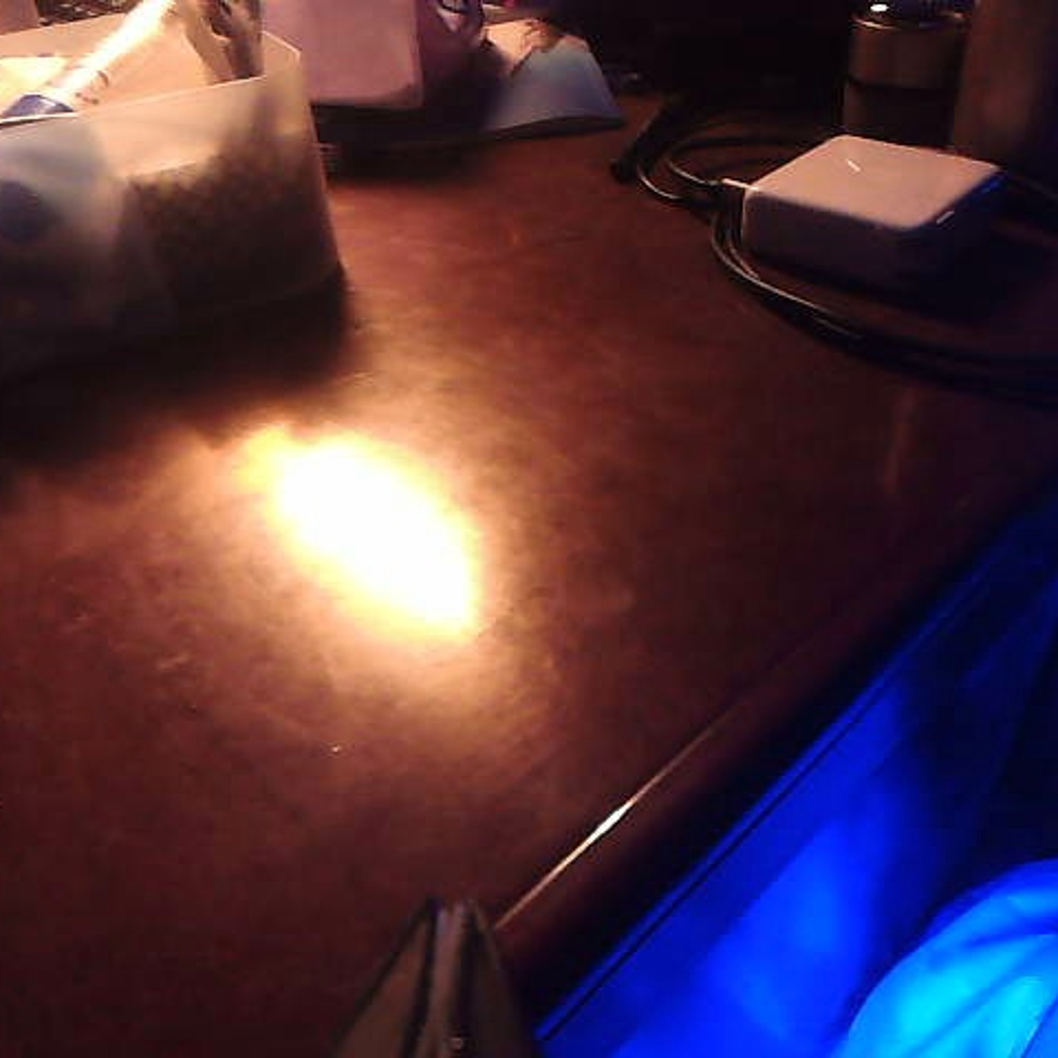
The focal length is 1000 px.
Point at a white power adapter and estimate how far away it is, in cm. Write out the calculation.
Location: (867, 210)
Opposite edges: (749, 185), (977, 234)
Apparent size = sqrt((977 - 749)^2 + (234 - 185)^2) = 233 px
Physical size ≈ 9.3 cm
Distance = focal length * physical size / apparent size = 1000 * 9.3 / 233 = 39.9 cm
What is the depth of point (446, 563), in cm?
28.1
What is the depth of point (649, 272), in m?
0.420
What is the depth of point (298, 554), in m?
0.287
